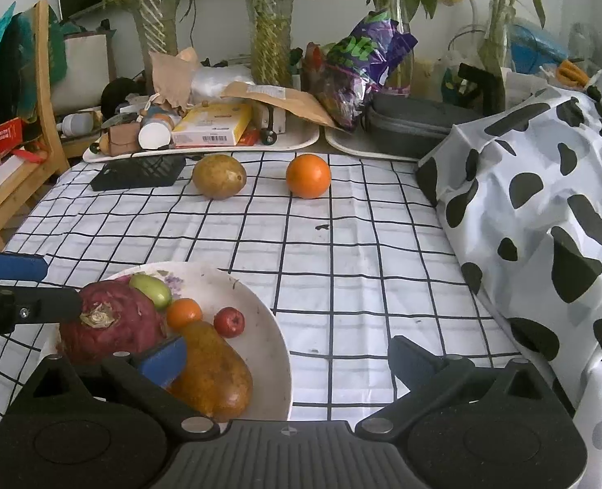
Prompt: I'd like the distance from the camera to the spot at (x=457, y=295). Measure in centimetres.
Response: 26.1 cm

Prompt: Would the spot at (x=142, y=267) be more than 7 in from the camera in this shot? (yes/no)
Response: yes

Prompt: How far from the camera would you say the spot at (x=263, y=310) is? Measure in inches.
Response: 8.3 in

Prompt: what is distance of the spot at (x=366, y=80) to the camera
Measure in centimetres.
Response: 42.0 cm

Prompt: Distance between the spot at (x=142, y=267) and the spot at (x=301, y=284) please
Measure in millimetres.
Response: 140 mm

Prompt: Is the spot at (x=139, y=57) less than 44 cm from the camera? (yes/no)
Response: no

